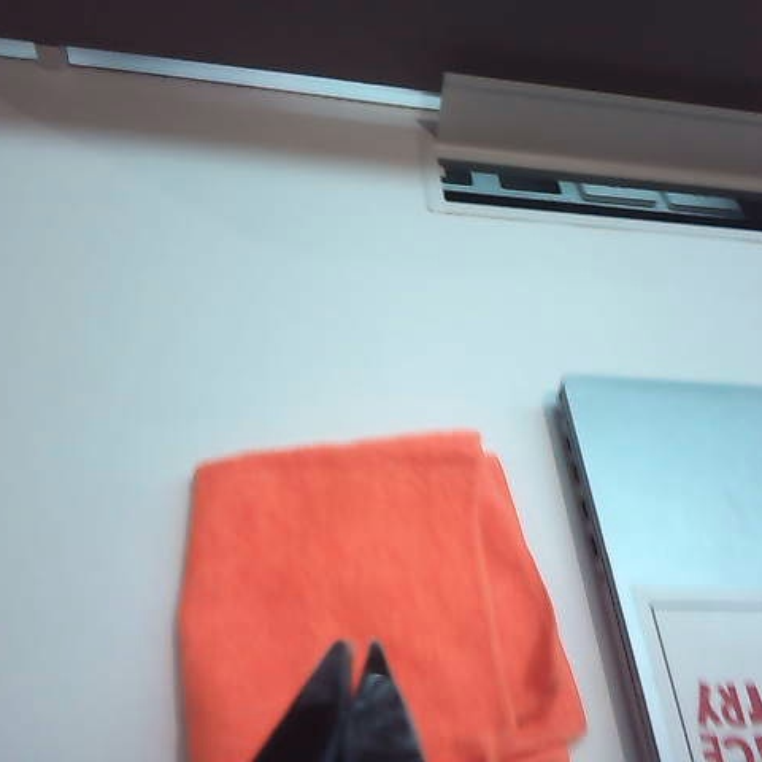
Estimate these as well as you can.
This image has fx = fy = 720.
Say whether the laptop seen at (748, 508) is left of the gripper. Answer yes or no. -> no
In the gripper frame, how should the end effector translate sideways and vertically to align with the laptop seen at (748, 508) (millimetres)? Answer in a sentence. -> It's 172 millimetres right and 159 millimetres down in the gripper's frame.
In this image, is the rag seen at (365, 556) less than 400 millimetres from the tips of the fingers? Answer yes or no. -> yes
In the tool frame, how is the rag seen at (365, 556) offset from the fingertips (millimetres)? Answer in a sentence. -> The gripper should go 21 millimetres left, 149 millimetres down and 184 millimetres forward.
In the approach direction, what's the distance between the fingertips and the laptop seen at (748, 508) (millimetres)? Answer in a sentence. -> Ignoring sideways offset, the laptop seen at (748, 508) is ahead of the fingertips along the gripper's pointing direction by 233 millimetres.
